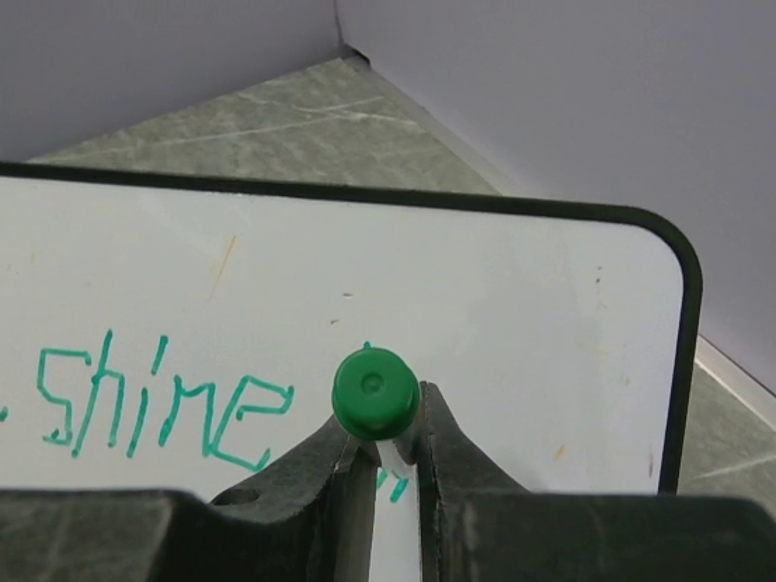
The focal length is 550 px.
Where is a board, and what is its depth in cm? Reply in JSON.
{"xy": [215, 300], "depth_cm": 19.8}
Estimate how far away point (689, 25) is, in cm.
31.1
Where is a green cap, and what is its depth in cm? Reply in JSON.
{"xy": [373, 387], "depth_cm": 9.9}
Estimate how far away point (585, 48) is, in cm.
38.2
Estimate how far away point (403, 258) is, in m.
0.186
